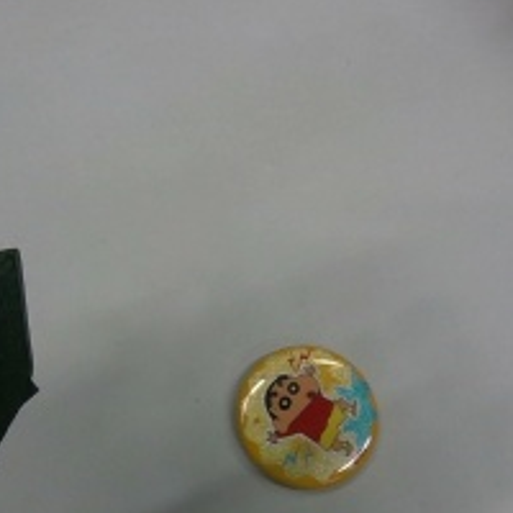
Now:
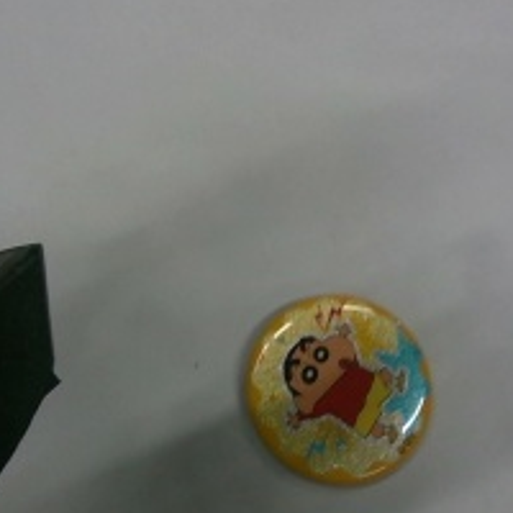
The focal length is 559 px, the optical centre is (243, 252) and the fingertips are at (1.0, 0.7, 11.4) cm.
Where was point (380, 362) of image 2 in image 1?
[338, 394]
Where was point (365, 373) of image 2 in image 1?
[326, 402]
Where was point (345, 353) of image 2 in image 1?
[311, 387]
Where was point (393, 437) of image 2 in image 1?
[349, 450]
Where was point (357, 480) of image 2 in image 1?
[322, 485]
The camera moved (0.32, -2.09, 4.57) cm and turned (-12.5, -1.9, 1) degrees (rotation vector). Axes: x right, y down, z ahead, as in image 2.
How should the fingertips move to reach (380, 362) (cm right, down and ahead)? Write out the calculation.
Match in image 1: (338, 394)
Lens distortion: small
With the camera's turn undone = (338, 394) rotated by (12.5, 1.9, -1) degrees = (355, 268)
Shift in y = 268 - 362 = -94 px
Pixels from centre = 268 - 252 = 16 px
Depth = (focal length * move down - pixels from centre * move ahead) / shift = (559 * (-2.09) - 16 * 4.57) / (-94) = (-1168.31 - 73.12) / (-94) = -1241.43 / (-94) = 13.2 cm
Right of the camera = (x - centre x) * depth / focal length = (380 - 243) * 13.2 / 559 = 3.2 cm
Down from the camera = (y - centre y) * depth / focal length = (362 - 252) * 13.2 / 559 = 2.6 cm
From the fingertips = (right, down, depth) - fingertips = (3.2, 2.6, 13.2) - (1.0, 0.7, 11.4) = (2.2, 1.9, 1.8) cm
If I closed now, would that point be between the fingertips? no
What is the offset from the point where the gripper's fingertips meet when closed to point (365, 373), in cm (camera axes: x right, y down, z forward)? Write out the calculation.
Match in image 1: (326, 402)
Lens distortion: small
With the camera's turn undone = (326, 402) rotated by (12.5, 1.9, -1) degrees = (344, 275)
Shift in y = 275 - 373 = -98 px
Pixels from centre = 275 - 252 = 23 px
Depth = (focal length * move down - pixels from centre * move ahead) / shift = (559 * (-2.09) - 23 * 4.57) / (-98) = (-1168.31 - 105.11) / (-98) = -1273.42 / (-98) = 13.0 cm
Right of the camera = (x - centre x) * depth / focal length = (365 - 243) * 13.0 / 559 = 2.8 cm
Down from the camera = (y - centre y) * depth / focal length = (373 - 252) * 13.0 / 559 = 2.8 cm
From the fingertips = (right, down, depth) - fingertips = (2.8, 2.8, 13.0) - (1.0, 0.7, 11.4) = (1.8, 2.1, 1.6) cm
If I closed now, would that point be between the fingertips? no
